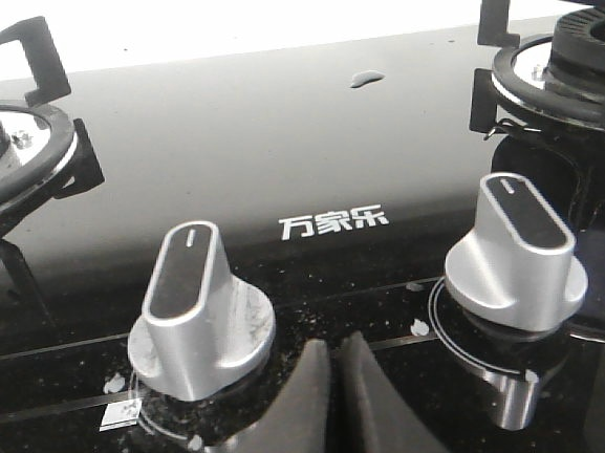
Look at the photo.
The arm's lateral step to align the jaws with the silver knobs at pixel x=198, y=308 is 1.3 in to the left.
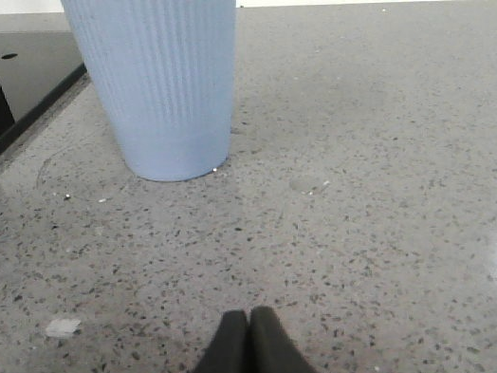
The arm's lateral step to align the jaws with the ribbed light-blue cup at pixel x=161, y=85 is 1.4 in to the left.
